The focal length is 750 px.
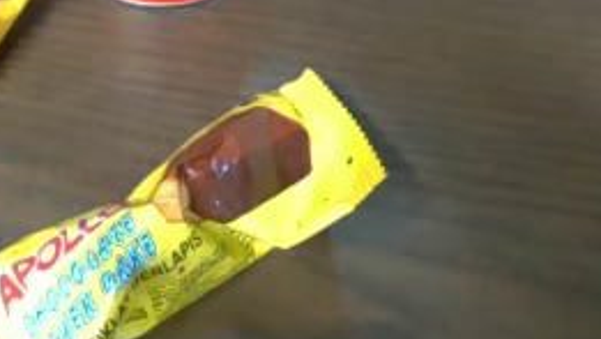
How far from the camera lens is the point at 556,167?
0.23m

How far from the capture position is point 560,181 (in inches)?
8.92

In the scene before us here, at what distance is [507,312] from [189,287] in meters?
0.09

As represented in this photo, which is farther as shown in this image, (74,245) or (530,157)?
(530,157)

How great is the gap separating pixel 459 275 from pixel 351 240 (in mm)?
30

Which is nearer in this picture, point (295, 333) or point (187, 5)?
point (295, 333)

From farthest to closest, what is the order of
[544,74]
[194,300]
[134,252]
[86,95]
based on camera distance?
[544,74] → [86,95] → [194,300] → [134,252]

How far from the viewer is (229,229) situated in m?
0.18

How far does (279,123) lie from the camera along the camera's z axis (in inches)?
7.51

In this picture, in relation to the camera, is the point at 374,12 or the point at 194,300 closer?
the point at 194,300

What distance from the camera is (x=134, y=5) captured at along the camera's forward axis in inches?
9.26

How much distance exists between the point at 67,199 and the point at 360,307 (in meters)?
0.08

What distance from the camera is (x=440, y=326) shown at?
0.663ft

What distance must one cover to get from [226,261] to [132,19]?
0.09 metres

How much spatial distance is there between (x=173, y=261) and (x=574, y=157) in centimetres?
12.8

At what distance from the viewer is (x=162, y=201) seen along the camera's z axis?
0.554 feet

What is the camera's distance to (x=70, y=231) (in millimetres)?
169

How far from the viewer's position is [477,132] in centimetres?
23.1

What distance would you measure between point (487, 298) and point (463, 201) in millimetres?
28

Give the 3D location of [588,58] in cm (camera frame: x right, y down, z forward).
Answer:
(9.2, -3.6, 24.9)

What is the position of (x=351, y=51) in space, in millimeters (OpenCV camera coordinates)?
(16, -38, 238)

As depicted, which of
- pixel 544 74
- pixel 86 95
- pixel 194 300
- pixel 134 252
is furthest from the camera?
pixel 544 74

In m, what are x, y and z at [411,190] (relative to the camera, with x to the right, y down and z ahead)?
(0.031, 0.006, 0.219)
